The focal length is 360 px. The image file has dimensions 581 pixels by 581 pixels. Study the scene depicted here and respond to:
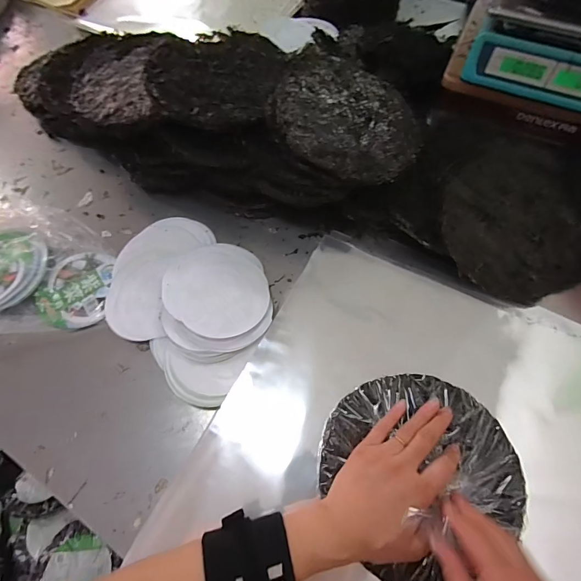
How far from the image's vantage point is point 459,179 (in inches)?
20.29

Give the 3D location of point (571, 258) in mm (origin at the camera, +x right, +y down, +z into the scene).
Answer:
(381, -43, 494)

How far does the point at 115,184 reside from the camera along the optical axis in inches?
24.61

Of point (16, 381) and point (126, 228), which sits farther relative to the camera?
point (126, 228)

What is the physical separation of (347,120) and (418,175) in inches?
5.00

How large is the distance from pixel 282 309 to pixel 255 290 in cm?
4.7

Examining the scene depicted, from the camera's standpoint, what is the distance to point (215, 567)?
11.72 inches

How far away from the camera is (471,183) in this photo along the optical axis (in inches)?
20.28

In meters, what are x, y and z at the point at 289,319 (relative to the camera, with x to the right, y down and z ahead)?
(-0.002, 0.038, 0.486)

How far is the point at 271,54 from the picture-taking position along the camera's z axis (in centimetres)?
54.1

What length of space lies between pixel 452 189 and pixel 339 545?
0.448m

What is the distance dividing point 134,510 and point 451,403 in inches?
14.75

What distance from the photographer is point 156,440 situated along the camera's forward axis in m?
0.442

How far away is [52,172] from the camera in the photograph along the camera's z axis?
0.641 m

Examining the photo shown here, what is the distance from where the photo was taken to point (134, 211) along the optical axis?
600 millimetres

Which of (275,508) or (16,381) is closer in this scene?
(275,508)

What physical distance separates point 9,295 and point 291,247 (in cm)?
39.7

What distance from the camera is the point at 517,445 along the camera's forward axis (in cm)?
42.2

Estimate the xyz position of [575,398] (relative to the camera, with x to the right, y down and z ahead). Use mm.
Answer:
(329, 125, 421)

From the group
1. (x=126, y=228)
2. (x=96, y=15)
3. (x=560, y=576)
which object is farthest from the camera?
(x=96, y=15)

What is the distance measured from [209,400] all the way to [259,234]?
0.843 ft

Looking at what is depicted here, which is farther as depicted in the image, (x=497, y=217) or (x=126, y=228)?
(x=126, y=228)

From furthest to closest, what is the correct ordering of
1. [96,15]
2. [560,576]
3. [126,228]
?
[96,15] → [126,228] → [560,576]
